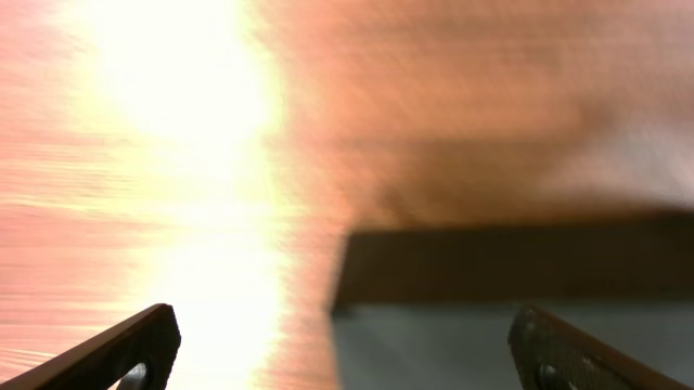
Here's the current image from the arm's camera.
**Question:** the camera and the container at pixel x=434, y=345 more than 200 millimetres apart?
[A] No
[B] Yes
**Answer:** [A]

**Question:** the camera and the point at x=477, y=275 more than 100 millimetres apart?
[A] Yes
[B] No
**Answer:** [A]

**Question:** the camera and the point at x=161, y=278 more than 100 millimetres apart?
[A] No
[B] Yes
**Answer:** [B]

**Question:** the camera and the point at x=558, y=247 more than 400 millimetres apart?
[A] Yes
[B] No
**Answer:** [B]

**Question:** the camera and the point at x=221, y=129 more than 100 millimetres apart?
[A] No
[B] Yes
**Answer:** [B]

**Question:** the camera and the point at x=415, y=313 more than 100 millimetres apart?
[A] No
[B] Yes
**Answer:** [B]

